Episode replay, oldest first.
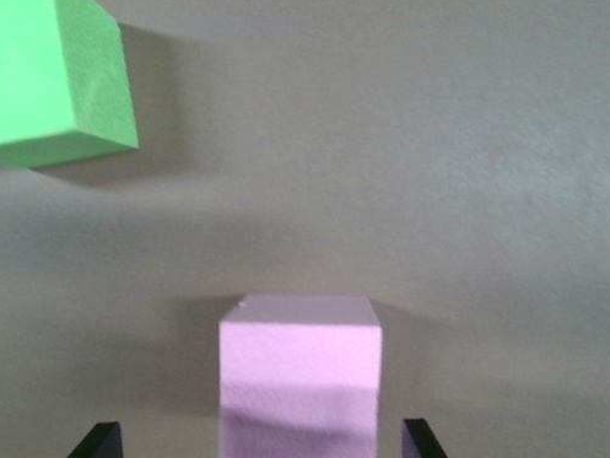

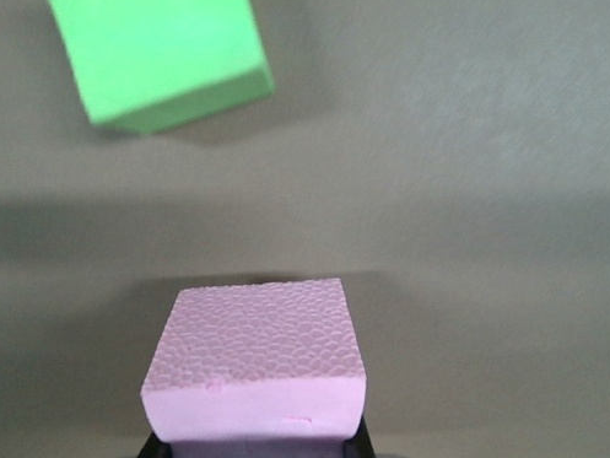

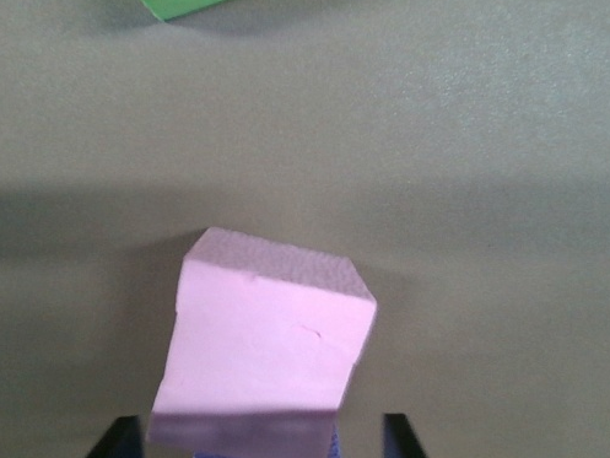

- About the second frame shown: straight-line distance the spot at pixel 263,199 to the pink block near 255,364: 10.0 centimetres
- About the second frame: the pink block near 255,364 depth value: 12.7 centimetres
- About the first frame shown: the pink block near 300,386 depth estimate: 15.6 centimetres
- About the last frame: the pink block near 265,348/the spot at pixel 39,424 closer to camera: The pink block near 265,348
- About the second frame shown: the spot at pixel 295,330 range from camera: 14.3 centimetres
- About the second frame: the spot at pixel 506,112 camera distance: 21.0 centimetres
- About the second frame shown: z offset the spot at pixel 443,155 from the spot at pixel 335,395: 8.9 centimetres
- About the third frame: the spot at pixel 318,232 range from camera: 19.6 centimetres
